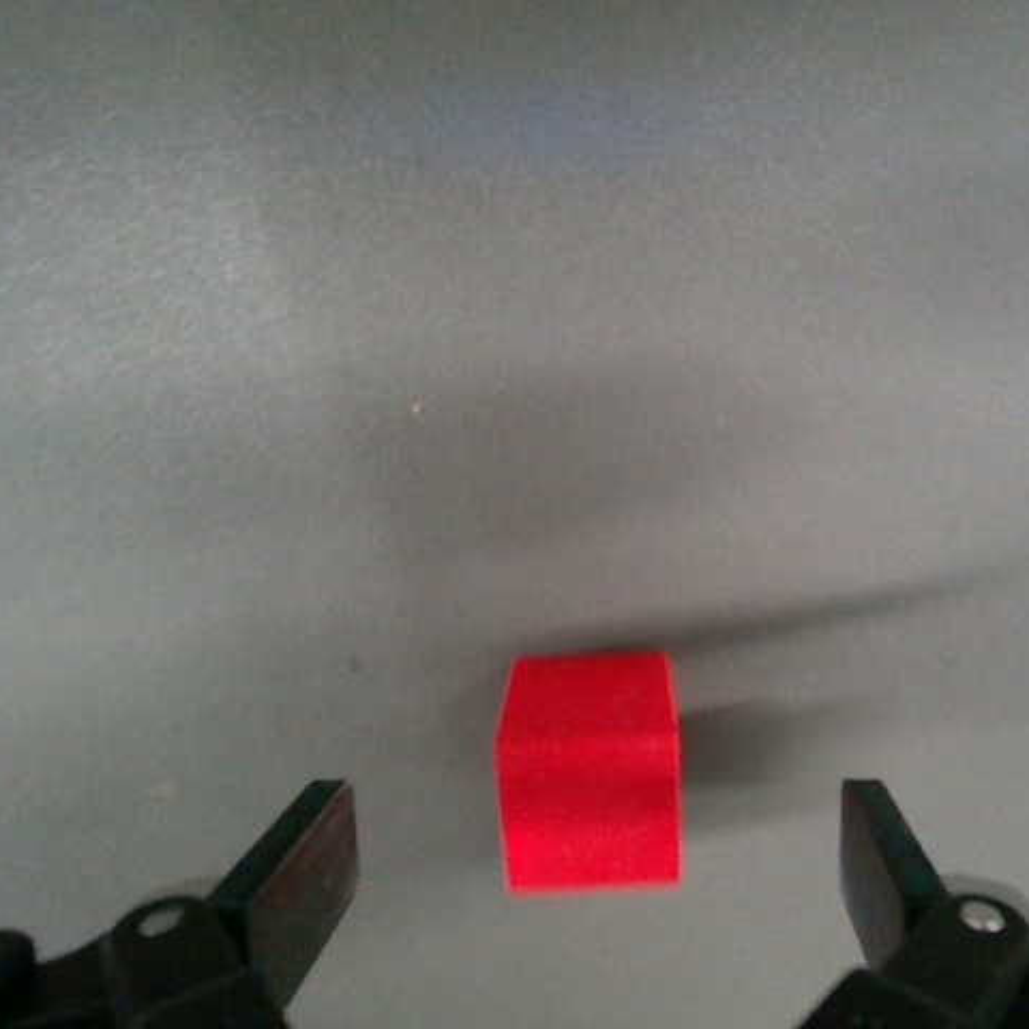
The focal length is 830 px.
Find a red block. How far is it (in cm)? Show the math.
Pixel: (584, 751)
Endpoints: (584, 657), (591, 888)
Size in the image = √((591 − 584)² + (888 − 657)²) = 231 px
Actual size ≈ 4.6 cm
Depth = focal length × actual size / size in the image = 830 × 4.6 / 231 = 16.5 cm
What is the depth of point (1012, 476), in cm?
17.6
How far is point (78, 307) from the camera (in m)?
0.159
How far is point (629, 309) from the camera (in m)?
0.162
